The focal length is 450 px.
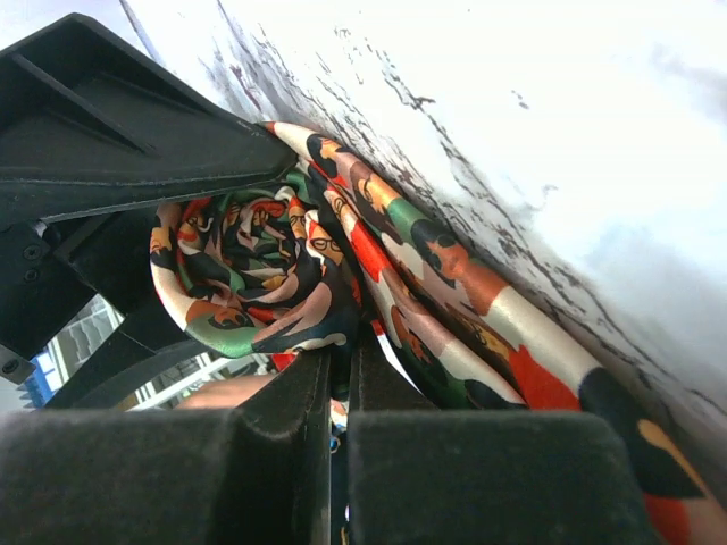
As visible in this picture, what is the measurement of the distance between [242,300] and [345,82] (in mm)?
66

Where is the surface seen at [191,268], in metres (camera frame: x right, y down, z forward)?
(-0.051, -0.002, 0.129)

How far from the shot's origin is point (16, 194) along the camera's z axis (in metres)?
0.11

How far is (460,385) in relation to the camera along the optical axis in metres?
0.08

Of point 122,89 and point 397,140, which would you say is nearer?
point 397,140

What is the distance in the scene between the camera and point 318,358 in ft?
0.36

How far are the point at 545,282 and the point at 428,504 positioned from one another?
0.131ft

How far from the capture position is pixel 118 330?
0.630 ft

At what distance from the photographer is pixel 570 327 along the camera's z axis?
6.1cm

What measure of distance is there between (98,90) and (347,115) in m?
0.09

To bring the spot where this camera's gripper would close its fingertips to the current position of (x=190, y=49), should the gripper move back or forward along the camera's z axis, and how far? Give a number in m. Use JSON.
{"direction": "forward", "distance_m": 0.105}

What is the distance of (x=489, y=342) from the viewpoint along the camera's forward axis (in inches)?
2.87

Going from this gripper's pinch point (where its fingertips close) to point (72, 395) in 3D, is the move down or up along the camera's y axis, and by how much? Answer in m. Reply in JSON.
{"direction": "down", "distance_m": 0.029}

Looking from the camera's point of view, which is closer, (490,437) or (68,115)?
(490,437)

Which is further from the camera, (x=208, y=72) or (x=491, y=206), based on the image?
(x=208, y=72)

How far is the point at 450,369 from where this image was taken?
0.08 meters

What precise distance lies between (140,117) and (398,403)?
0.365 feet

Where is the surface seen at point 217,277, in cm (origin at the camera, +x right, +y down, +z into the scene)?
(-4.3, 0.1, 12.9)

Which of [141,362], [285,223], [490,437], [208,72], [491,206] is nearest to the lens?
[490,437]

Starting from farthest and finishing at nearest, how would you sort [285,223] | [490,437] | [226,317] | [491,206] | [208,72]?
[208,72] → [285,223] → [226,317] → [491,206] → [490,437]

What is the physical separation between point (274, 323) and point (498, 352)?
60 millimetres

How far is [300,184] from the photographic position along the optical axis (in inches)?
5.23

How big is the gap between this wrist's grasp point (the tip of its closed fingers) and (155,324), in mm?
95

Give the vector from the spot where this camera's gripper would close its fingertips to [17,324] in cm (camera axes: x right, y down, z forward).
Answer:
(-12.9, -0.1, 2.1)

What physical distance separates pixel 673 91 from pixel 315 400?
72mm

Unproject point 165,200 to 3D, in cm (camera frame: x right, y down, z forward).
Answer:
(-5.5, -2.0, 12.2)

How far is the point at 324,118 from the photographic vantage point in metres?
0.11
